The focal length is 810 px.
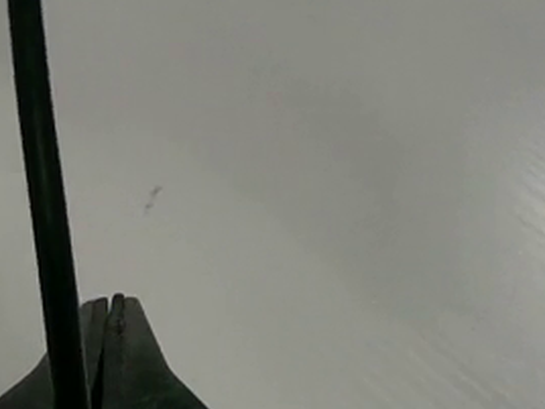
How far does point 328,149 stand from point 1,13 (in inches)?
6.38

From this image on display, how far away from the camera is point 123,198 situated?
329 millimetres

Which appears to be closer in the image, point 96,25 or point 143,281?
point 143,281

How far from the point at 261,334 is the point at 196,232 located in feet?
0.16

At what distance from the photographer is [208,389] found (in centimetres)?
31.0

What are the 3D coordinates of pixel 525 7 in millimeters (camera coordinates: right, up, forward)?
(92, 73, 314)

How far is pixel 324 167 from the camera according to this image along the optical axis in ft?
1.04

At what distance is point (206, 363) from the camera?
12.28 inches

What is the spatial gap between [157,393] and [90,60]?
26.8 centimetres

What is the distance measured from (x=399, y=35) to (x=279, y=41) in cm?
4.6

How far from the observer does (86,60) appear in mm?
342

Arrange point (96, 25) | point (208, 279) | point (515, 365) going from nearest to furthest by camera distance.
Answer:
point (515, 365) < point (208, 279) < point (96, 25)

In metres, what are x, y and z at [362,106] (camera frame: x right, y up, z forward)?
(0.034, 0.037, 0.318)

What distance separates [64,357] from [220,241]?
213mm

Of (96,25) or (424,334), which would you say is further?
(96,25)

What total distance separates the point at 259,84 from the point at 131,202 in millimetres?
71

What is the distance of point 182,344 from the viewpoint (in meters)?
0.32

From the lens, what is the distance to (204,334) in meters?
0.31

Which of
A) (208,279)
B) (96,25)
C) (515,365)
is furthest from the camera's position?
(96,25)

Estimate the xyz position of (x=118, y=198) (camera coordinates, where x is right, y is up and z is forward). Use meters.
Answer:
(-0.064, 0.003, 0.329)

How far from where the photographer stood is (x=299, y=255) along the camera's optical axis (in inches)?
12.32

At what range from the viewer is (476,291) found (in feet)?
0.98

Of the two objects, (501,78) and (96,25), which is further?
(96,25)
